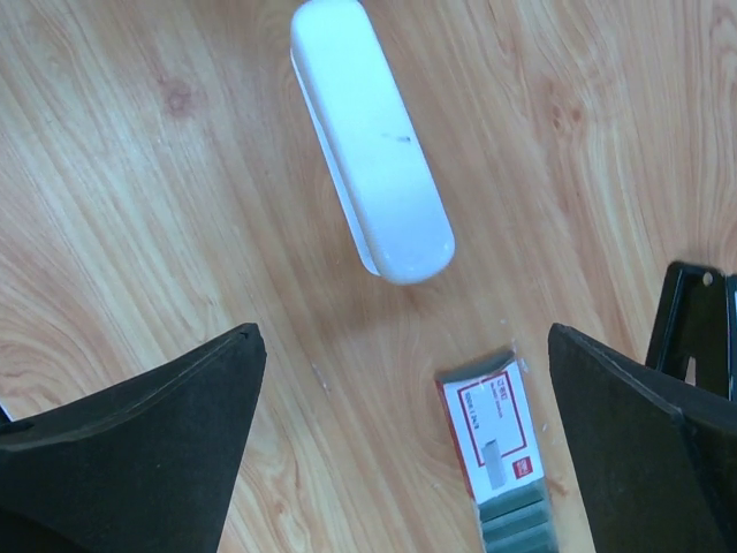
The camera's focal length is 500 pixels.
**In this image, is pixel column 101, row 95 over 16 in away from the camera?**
no

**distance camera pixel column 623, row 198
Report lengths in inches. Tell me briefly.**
The distance between the lens and pixel column 623, row 198 is 9.5 in.

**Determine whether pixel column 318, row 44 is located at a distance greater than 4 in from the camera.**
yes

